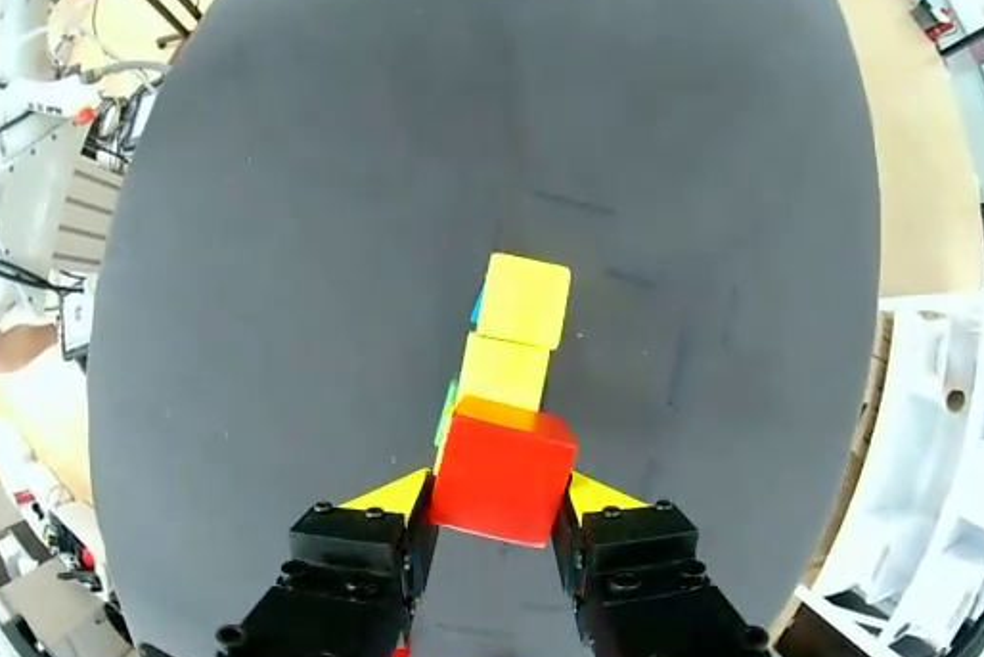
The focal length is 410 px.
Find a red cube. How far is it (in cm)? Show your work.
Location: (502, 472)
Edges: (440, 458), (565, 487)
Size in the image = √((565 - 440)² + (487 - 458)²) = 128 px
True size ≈ 3.0 cm
Distance = focal length · true size / size in the image = 410 · 3.0 / 128 = 9.6 cm
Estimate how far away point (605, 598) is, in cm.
6.0
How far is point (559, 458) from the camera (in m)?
0.089
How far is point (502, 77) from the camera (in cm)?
22.9
